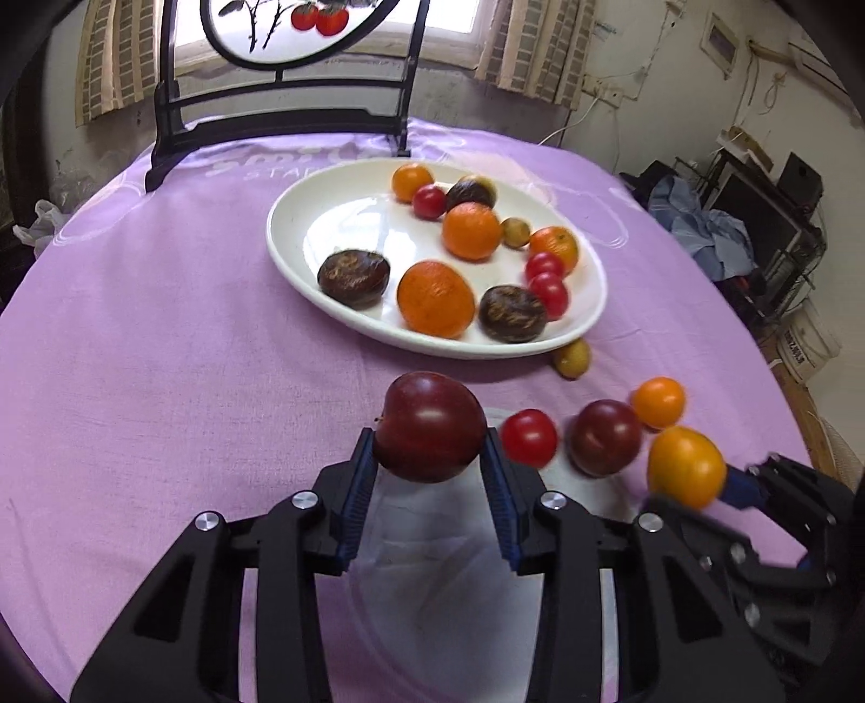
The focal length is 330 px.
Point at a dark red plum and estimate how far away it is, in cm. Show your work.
Position in the image: (430, 428)
Edge pixels: (413, 481), (448, 377)
Apparent size = √((448 − 413)² + (481 − 377)²) = 110 px
True size ≈ 3.6 cm
Distance from the camera = focal length × true size ÷ apparent size = 330 × 3.6 ÷ 110 = 10.8 cm
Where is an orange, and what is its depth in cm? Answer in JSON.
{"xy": [685, 466], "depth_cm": 9.4}
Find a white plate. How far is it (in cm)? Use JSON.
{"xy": [303, 217], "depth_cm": 23.0}
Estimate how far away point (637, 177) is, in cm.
95.0
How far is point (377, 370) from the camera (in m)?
0.176
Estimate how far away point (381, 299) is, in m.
0.199
